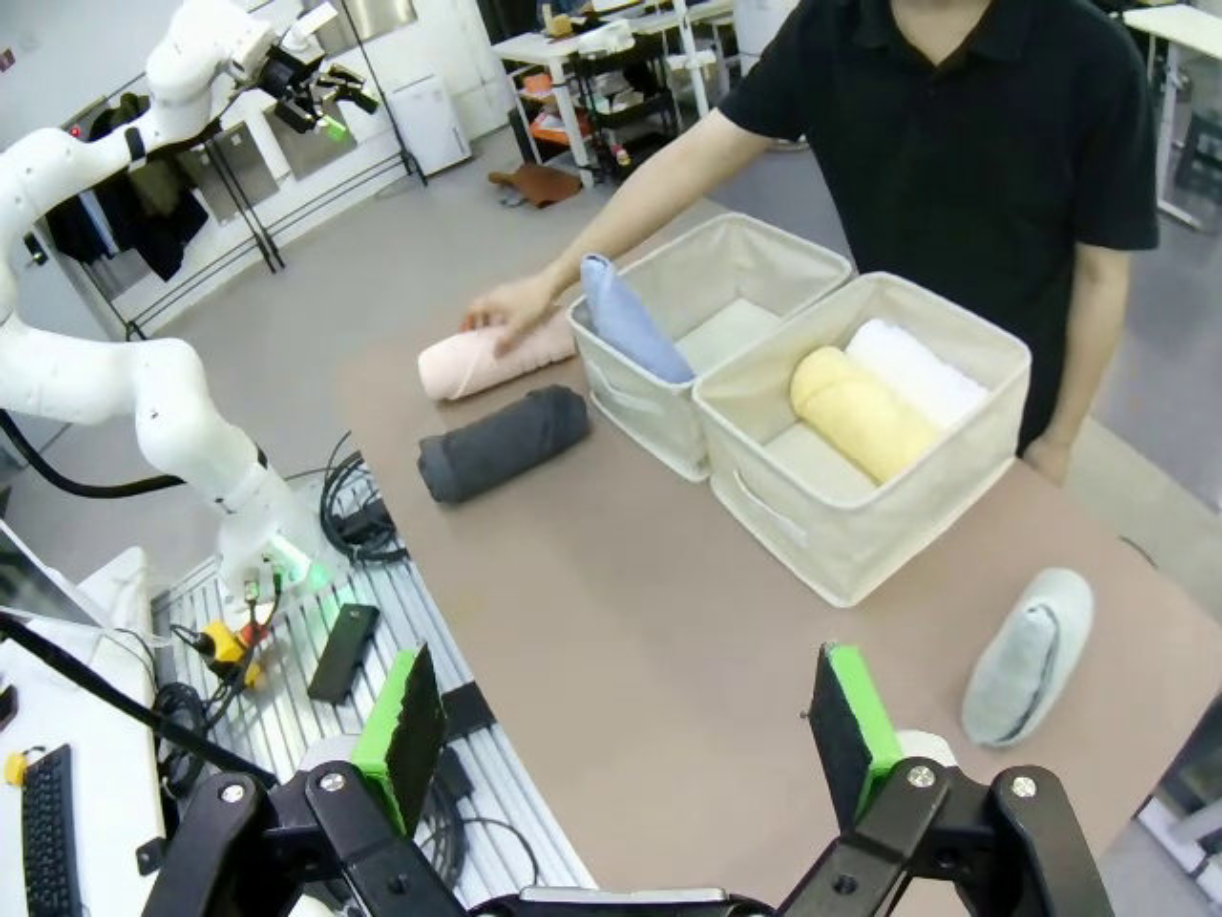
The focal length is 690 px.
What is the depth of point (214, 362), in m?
3.144
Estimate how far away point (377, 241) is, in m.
3.491
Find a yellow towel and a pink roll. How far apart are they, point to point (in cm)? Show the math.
Yellow towel: pixel (837, 396), depth ≈ 69.8 cm
Pink roll: pixel (461, 363), depth ≈ 90.9 cm
Offset across the image ≈ 44.3 cm
Depth offset = 90.9 - 69.8 = 21.1 cm
Distance = √(offset across the image² + depth offset²) = √(44.3² + 21.1²) = 49.1 cm
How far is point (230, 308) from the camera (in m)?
3.515
